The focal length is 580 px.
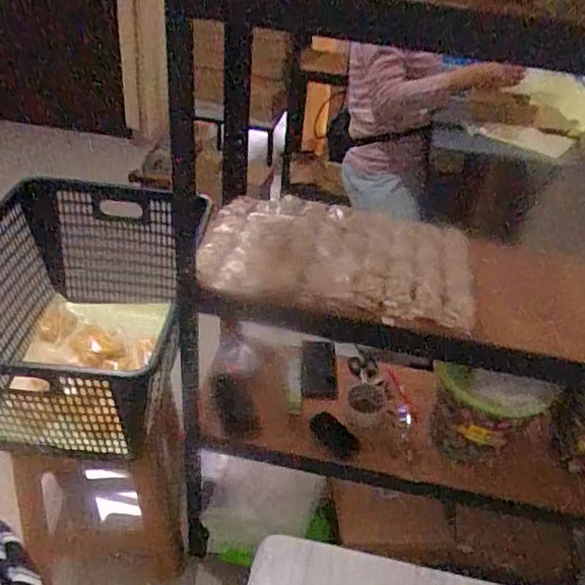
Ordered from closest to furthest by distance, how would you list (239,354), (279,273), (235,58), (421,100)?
(235,58) → (279,273) → (239,354) → (421,100)

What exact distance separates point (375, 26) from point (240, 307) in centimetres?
47.4

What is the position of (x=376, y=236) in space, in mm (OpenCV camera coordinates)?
(158, -106, 1091)

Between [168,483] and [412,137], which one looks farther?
[412,137]

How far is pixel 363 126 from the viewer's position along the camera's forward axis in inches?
65.15

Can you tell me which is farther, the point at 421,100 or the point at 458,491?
the point at 421,100

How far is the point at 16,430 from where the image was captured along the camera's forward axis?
1.024 m

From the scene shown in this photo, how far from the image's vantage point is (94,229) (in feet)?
4.455

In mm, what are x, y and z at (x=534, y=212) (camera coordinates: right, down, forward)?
(628, -207, 1501)

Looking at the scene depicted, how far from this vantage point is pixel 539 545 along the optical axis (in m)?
1.147

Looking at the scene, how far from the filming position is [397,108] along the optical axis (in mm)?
1532

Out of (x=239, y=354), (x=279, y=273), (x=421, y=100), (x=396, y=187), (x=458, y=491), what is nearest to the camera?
(x=279, y=273)

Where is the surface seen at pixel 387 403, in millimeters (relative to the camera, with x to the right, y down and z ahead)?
(200, 234, 1216)

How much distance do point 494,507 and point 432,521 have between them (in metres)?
0.133

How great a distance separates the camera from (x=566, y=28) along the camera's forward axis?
71.6cm

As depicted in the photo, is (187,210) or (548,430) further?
(187,210)

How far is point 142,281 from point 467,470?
33.89 inches

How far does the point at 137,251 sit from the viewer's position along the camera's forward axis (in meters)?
1.392

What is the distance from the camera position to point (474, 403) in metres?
1.058

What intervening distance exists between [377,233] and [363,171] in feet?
2.030

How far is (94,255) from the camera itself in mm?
1387

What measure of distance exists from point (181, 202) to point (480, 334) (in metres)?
0.740

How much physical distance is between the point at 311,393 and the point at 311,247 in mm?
363
